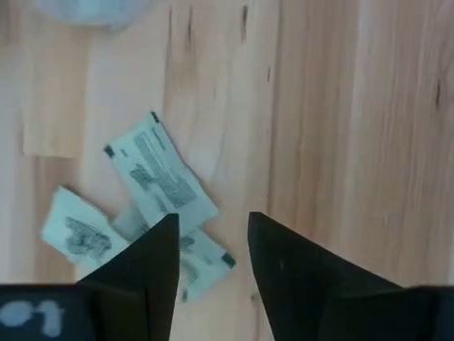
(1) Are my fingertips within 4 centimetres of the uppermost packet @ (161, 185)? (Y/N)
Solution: N
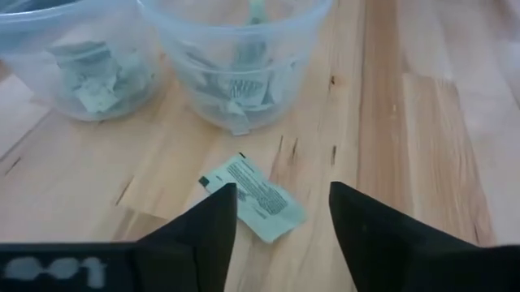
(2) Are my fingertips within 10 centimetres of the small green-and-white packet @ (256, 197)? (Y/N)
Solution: Y
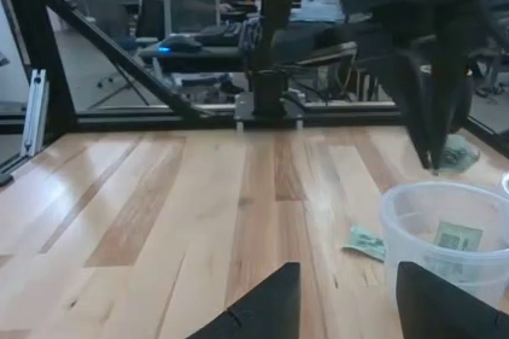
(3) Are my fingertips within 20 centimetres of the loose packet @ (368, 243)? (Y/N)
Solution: N
